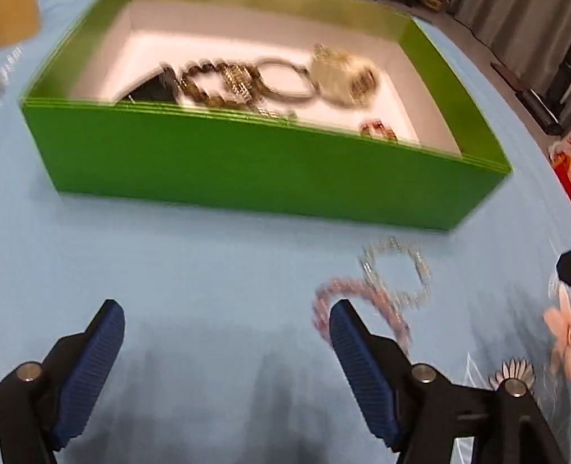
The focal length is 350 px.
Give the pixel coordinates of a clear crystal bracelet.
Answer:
[397, 268]

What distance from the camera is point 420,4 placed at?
1948 millimetres

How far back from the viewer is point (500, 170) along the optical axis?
0.583 feet

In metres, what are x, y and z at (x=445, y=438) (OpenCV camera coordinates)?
(0.036, 0.043, 0.058)

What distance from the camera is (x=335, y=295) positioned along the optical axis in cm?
19.1

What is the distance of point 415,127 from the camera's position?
288 millimetres

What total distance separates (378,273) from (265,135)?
11.1cm

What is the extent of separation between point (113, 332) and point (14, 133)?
19.5 cm

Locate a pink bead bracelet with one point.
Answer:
(360, 307)

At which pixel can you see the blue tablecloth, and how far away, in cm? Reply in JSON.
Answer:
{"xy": [203, 262], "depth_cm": 18.0}

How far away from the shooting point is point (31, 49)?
0.233m

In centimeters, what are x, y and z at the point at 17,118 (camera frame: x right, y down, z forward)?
(-19.8, -8.5, 19.0)

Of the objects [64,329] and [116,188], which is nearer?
[64,329]

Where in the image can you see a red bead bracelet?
(378, 131)

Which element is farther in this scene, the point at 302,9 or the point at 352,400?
the point at 302,9

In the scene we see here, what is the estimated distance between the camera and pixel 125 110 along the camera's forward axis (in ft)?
0.417

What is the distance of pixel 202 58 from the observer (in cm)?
27.0

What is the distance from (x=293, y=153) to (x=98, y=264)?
0.116m

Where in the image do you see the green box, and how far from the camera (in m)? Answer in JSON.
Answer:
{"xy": [254, 172], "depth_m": 0.171}

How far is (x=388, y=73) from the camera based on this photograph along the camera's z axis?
333 mm

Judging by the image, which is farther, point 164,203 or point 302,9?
point 302,9

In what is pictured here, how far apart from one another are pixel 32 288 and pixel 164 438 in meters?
0.102
